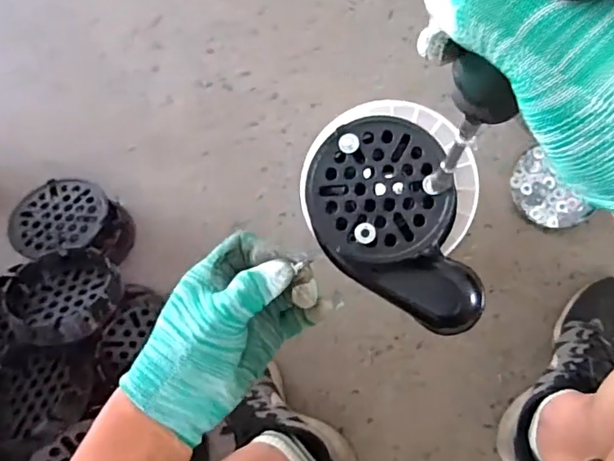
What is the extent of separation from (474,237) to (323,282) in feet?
0.77

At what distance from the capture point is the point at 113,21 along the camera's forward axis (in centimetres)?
89.3

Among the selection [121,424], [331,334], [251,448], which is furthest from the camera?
[331,334]

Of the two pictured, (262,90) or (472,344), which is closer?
(472,344)

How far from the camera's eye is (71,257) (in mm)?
786

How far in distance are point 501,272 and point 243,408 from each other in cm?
39.5

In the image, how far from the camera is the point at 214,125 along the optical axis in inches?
33.38

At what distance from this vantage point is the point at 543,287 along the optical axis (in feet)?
2.30

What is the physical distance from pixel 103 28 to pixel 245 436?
26.50 inches

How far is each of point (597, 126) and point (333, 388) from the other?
65.9cm

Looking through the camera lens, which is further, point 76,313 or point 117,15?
point 117,15

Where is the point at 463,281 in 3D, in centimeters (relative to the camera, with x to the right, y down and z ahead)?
(15.7, 5.1, 48.4)

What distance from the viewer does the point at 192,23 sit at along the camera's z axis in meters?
0.85

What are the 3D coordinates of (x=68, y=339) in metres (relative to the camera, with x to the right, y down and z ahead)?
(-0.287, 0.136, 0.713)

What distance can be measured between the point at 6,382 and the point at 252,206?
390mm

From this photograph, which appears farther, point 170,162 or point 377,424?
point 170,162

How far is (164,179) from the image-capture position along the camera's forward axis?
0.86 m

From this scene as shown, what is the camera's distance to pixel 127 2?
0.89 m

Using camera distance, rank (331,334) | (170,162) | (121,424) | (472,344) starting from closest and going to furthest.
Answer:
(121,424), (472,344), (331,334), (170,162)

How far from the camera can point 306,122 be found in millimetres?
821

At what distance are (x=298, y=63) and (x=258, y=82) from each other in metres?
0.07

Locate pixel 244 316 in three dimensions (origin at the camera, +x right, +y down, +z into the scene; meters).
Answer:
(-0.037, 0.055, 0.348)

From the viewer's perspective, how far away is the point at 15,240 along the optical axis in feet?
2.60
